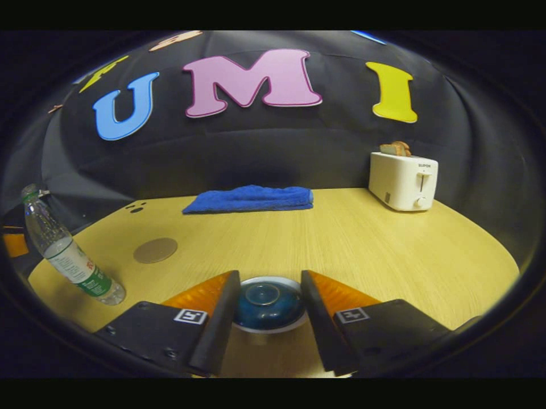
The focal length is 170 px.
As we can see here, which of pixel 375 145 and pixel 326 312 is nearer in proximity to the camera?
pixel 326 312

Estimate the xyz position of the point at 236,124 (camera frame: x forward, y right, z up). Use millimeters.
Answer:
(406, -94, 249)

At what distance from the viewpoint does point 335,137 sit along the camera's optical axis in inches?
16.77

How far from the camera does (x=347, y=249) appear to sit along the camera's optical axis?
25.1cm

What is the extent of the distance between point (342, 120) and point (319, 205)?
0.929 ft

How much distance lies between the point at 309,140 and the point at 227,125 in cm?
22.5

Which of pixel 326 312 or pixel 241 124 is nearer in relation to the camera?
pixel 326 312

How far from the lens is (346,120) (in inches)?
15.30

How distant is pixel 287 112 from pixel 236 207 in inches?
12.34

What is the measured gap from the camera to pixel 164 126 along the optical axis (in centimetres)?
38.8

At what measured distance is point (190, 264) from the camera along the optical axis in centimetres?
23.5

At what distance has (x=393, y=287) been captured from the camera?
0.509 ft

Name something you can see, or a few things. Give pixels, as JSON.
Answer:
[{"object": "dark blue teacup lid", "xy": [268, 304]}, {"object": "bottle", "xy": [69, 255]}]

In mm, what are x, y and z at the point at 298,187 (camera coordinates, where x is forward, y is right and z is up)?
(494, 73, 56)

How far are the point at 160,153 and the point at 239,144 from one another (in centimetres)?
27.2

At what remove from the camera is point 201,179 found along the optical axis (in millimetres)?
515

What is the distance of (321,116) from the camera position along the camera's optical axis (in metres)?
0.389

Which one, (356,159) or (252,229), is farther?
(356,159)
